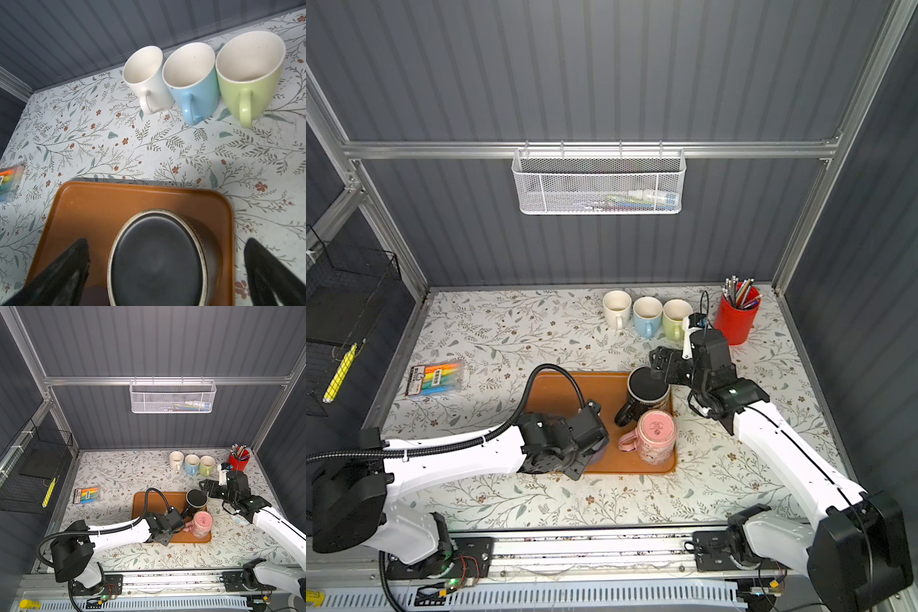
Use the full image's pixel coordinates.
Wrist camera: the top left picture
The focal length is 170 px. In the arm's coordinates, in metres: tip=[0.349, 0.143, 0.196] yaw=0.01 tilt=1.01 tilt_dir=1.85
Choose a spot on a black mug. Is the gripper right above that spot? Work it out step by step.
Black mug: at (158, 259)
Where the gripper would land: (195, 246)
Gap right in the image: about -0.037 m
Gap up in the image: about -0.010 m
Image right, in the arm's axes = (cos(yaw), sin(yaw)) = (cos(0.01), sin(0.01)) = (1.000, 0.010)
Image up, in the arm's axes = (-sin(yaw), cos(yaw)) = (-0.010, 1.000)
Move = gap right * image right + gap up * image up = -0.037 * (1.000, 0.010) + (-0.010) * (-0.010, 1.000) = (-0.037, -0.010) m
Goal = tip + move = (0.349, 0.143) + (-0.037, -0.010) = (0.312, 0.133) m
Distance to move = sqrt((-0.037)^2 + (-0.010)^2) = 0.038 m
Lined up (within 0.02 m)? 0.038 >= 0.02, so no
